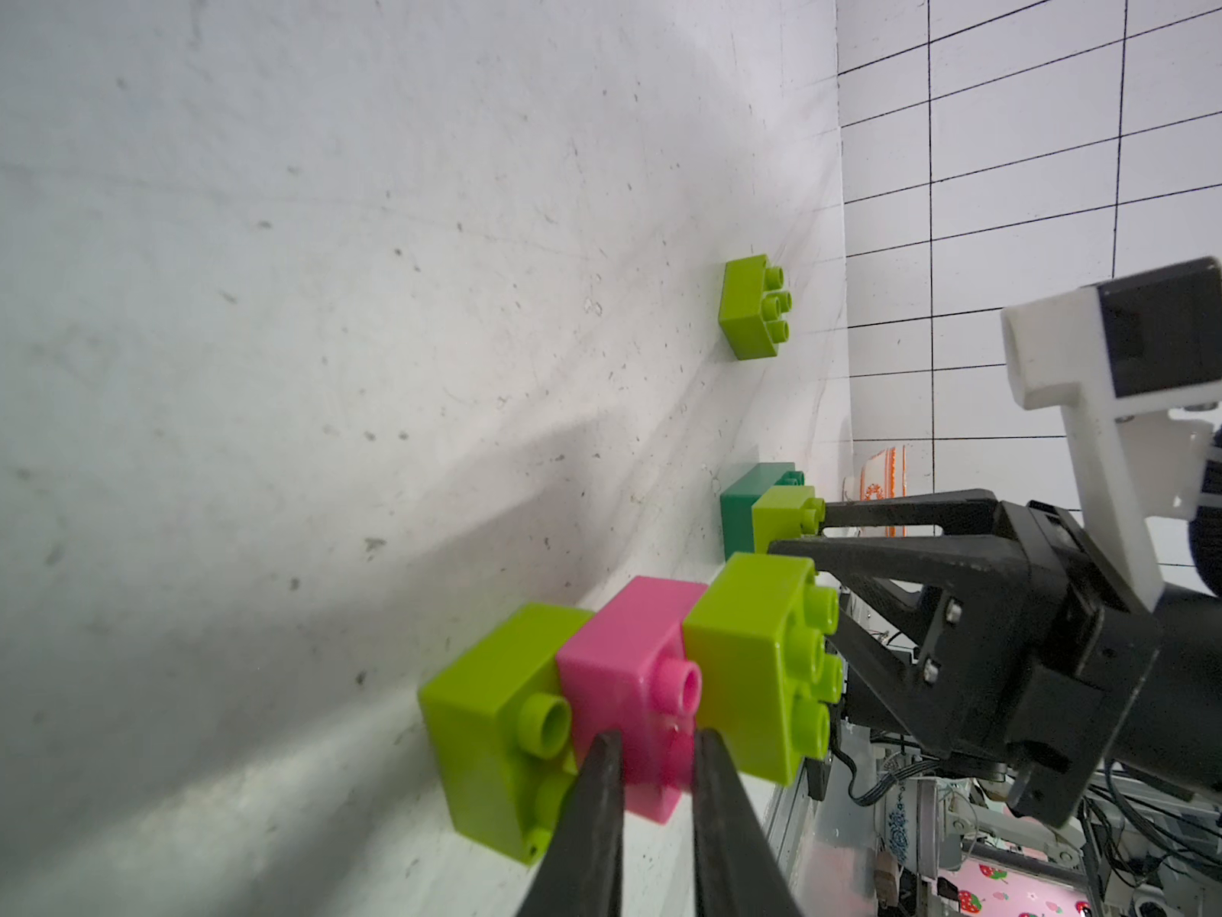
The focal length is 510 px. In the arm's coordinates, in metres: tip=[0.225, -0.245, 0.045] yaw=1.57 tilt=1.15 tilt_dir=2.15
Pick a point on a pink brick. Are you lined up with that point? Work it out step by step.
Pink brick: pixel (632, 675)
Where the gripper would land if it went straight down: (635, 751)
Error right in the picture ≈ -0.008 m
Error up in the picture ≈ 0.015 m
Picture right, in the arm's axes = (cos(yaw), sin(yaw)) = (cos(1.57), sin(1.57)) = (0.001, 1.000)
Picture up, in the arm's axes = (-sin(yaw), cos(yaw)) = (-1.000, 0.001)
Move = error right * picture right + error up * picture up = -0.008 * (0.001, 1.000) + 0.015 * (-1.000, 0.001) = (-0.015, -0.008) m
Target = tip + move = (0.225, -0.245) + (-0.015, -0.008) = (0.210, -0.253) m
Distance to move = sqrt((-0.015)^2 + (-0.008)^2) = 0.017 m
Lined up (within 0.02 m)? 0.017 < 0.02, so yes
